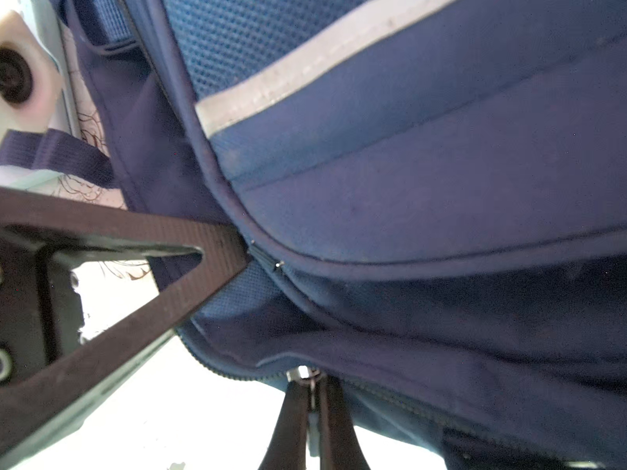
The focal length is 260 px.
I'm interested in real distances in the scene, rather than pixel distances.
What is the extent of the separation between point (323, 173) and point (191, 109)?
0.035 meters

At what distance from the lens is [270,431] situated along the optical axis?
15.3 cm

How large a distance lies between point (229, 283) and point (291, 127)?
0.180 ft

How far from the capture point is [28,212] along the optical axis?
2.68 inches

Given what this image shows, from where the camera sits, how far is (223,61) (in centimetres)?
5.8

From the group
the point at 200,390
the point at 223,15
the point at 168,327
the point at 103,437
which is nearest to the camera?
the point at 223,15

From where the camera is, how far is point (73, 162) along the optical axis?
149mm

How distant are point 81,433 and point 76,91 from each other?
0.221 metres

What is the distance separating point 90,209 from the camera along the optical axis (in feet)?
0.249

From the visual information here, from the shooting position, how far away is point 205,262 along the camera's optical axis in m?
0.086

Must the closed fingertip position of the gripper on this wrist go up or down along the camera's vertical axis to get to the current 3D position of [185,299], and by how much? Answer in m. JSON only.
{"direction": "up", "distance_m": 0.031}

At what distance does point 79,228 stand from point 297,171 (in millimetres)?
64

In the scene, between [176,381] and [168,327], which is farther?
[176,381]

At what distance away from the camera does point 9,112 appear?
101mm

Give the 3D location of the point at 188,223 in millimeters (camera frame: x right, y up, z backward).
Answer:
(-42, 4, -89)

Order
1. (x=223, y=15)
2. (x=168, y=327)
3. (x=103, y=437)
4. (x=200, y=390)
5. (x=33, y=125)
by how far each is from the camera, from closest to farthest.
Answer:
(x=223, y=15)
(x=168, y=327)
(x=33, y=125)
(x=200, y=390)
(x=103, y=437)

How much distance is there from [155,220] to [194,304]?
2.8 cm

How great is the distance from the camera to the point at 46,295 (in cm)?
7.7

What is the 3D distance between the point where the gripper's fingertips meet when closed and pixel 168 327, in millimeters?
52

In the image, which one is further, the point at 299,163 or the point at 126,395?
the point at 126,395

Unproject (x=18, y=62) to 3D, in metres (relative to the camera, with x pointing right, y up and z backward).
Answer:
(-0.115, 0.063, -0.101)

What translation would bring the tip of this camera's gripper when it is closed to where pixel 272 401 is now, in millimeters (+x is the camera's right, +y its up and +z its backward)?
(-23, -39, -55)

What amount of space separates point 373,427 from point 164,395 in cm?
14.2

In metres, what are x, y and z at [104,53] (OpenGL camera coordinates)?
(-0.096, 0.078, -0.119)

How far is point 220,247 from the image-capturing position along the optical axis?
0.297ft

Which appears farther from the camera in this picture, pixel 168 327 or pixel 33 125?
pixel 33 125

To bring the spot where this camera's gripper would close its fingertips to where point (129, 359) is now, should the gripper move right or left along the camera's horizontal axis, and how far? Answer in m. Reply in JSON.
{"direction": "left", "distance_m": 0.047}
